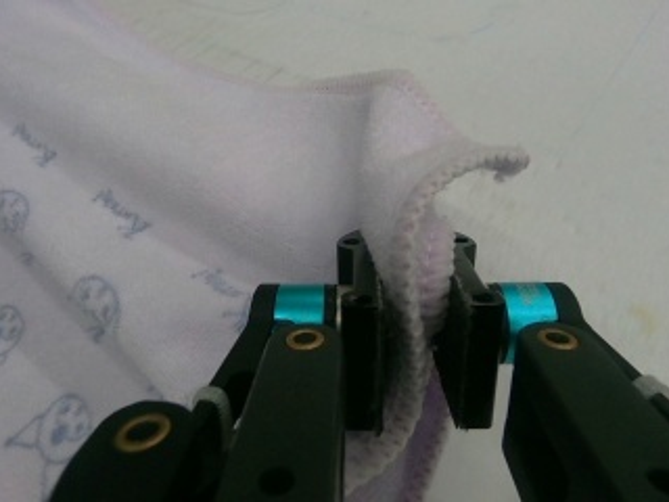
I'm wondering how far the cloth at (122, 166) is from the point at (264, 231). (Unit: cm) 7.6
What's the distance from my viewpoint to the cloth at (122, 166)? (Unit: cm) 19.3
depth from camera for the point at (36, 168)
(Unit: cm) 20.2
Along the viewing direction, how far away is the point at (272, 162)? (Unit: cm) 17.9
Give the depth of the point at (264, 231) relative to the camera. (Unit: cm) 16.3
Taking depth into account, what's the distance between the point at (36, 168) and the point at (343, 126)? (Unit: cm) 13.6
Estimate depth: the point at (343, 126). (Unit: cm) 18.1
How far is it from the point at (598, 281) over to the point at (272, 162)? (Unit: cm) 12.5
